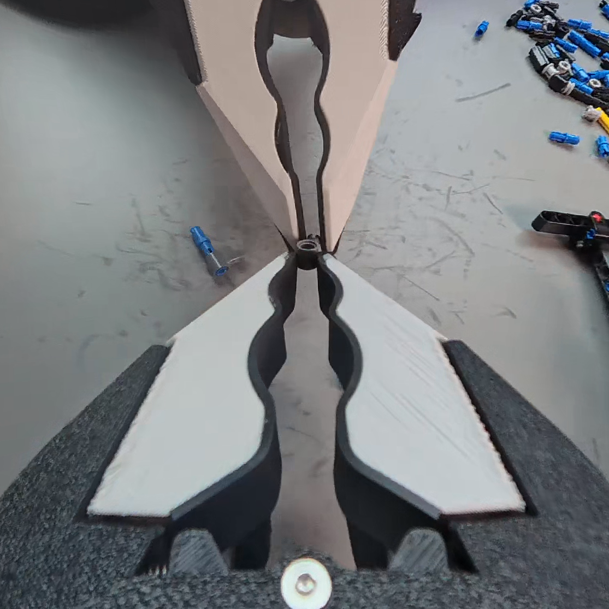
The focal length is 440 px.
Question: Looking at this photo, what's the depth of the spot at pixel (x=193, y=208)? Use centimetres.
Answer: 19.5

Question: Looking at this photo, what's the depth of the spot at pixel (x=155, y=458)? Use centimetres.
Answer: 7.1

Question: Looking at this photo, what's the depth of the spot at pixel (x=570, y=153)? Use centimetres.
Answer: 25.1

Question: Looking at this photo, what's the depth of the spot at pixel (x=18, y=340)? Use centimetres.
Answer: 16.0

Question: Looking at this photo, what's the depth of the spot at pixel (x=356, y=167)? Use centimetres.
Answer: 14.7

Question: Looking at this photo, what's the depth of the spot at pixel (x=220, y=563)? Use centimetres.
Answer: 5.8

